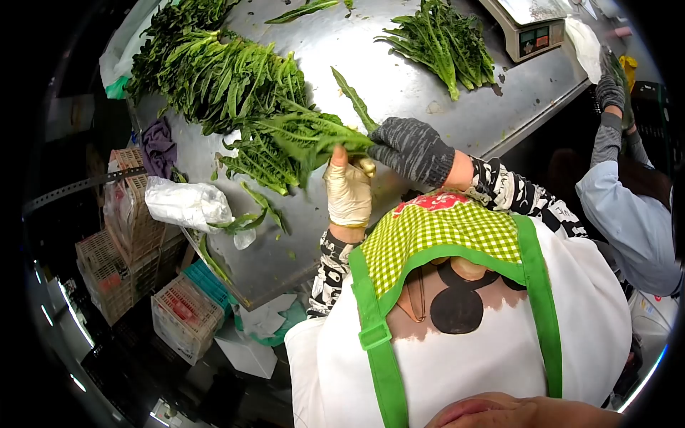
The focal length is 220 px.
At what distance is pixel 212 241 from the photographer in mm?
553

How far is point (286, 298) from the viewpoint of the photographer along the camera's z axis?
1.059 meters

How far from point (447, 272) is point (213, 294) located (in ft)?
4.881

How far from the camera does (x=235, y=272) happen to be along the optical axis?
575 mm

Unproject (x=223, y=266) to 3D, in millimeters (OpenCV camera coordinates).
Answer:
(-403, 153, 570)

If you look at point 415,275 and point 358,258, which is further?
point 358,258

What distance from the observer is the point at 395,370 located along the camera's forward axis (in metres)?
0.149

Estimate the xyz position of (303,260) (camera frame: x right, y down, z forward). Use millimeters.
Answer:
(-130, 110, 541)

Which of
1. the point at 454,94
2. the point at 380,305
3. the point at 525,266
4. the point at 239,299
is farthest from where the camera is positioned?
the point at 239,299

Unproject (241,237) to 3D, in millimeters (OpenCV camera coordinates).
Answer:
(-278, 51, 484)

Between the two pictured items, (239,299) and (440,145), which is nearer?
(440,145)

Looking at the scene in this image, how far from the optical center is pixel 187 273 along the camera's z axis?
42.30 inches

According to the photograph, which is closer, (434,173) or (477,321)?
(477,321)

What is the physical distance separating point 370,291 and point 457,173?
0.190 metres

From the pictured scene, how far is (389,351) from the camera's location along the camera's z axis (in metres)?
0.164

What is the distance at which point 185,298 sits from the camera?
3.288 ft

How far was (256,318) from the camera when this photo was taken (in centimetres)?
108.0

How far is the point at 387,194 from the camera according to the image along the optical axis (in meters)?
0.536

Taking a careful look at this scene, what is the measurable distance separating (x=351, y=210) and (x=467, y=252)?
18.0 cm

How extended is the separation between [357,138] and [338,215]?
11.5 cm

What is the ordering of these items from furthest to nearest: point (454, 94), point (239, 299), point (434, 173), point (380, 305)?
point (239, 299), point (454, 94), point (434, 173), point (380, 305)

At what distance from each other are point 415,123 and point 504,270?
21.3 cm

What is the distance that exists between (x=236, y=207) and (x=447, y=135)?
0.544m
